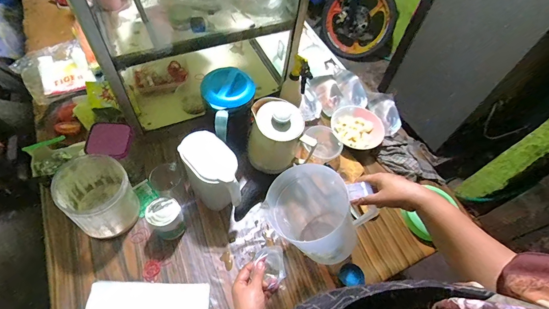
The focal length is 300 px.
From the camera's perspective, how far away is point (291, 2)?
2.466ft

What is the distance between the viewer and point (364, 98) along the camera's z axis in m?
0.978

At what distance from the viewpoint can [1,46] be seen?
5.068ft

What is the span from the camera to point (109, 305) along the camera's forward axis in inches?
23.90

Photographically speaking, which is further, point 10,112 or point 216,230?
point 10,112

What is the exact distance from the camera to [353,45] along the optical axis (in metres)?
2.294

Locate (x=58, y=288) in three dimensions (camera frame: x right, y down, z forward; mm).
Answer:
(-474, 295, 616)

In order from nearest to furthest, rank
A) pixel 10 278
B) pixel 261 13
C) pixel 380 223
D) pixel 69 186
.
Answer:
pixel 69 186 < pixel 261 13 < pixel 380 223 < pixel 10 278

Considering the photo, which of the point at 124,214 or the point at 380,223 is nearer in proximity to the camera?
the point at 124,214

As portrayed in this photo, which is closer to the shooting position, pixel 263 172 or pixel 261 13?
pixel 261 13

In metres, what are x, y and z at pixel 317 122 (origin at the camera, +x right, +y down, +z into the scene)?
(0.139, -0.105, 0.978)

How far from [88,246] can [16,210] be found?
4.031 ft

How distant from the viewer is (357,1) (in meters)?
2.021

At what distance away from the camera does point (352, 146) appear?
0.892m

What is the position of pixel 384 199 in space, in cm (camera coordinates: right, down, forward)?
(18.3, 7.6, 50.5)

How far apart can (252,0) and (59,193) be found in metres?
0.614

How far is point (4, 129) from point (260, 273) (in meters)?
1.530

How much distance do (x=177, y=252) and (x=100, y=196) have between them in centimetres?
25.4

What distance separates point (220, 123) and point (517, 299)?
1.845 ft

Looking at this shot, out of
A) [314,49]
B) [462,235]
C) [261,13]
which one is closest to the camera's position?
[462,235]

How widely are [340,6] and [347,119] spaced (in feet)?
5.041

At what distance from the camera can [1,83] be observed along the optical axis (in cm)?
132.7

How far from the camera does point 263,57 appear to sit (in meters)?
1.027
